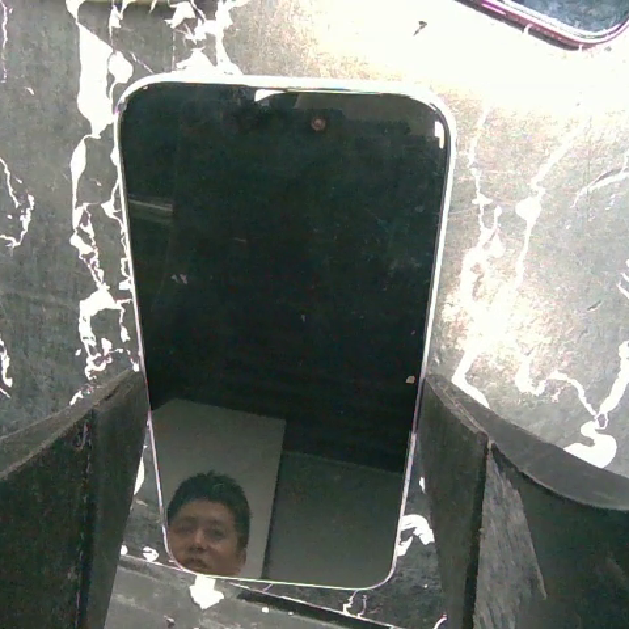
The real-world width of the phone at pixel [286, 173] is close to 7.4 cm.
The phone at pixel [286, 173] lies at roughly 12.9 cm from the camera.
